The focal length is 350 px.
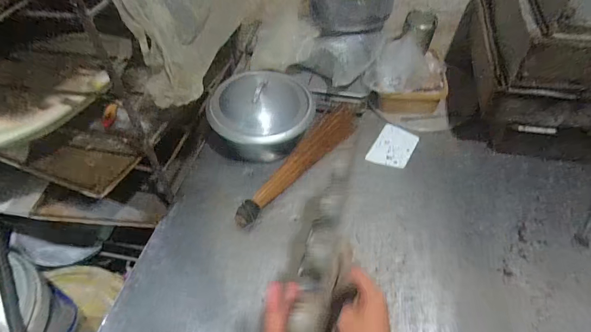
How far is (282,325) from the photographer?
0.305 meters

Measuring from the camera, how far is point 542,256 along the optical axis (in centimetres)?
59.5

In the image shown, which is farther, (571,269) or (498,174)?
(498,174)

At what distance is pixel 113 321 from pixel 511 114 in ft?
2.537

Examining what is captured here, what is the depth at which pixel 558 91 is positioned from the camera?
1.913ft

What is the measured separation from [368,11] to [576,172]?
0.541 m

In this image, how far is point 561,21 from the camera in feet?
1.669

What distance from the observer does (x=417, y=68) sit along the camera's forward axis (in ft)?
2.686

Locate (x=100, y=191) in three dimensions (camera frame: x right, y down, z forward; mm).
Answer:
(-346, 46, 618)

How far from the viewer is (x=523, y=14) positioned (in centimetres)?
58.9

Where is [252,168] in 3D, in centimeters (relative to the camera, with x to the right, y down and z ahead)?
(-9.2, 0.6, 73.8)

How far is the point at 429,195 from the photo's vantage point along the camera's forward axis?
2.285ft

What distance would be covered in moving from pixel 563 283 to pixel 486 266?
0.373 ft

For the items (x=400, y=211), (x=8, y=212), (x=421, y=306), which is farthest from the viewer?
(x=8, y=212)

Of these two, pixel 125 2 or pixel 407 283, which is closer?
pixel 125 2

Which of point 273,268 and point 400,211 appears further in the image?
point 400,211

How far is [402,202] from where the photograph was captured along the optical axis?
27.00 inches

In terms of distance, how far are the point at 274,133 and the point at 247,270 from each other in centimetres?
27.6

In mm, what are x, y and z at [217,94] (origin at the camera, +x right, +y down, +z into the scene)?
(-162, -149, 719)

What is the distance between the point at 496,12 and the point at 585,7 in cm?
23.5

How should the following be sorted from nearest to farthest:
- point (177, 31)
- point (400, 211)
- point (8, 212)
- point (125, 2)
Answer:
point (125, 2), point (177, 31), point (400, 211), point (8, 212)

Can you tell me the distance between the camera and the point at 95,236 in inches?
40.80

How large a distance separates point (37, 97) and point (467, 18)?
3.178 ft
